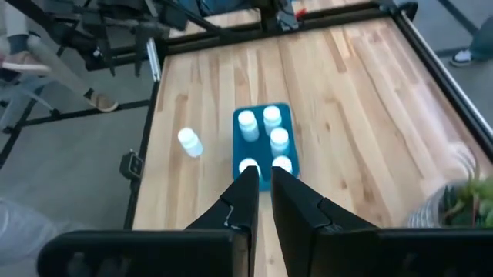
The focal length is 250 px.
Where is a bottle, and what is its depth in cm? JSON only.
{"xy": [189, 139], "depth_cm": 54.1}
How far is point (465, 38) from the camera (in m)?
1.824
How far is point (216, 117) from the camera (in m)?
0.651
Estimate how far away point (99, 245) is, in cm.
3.3
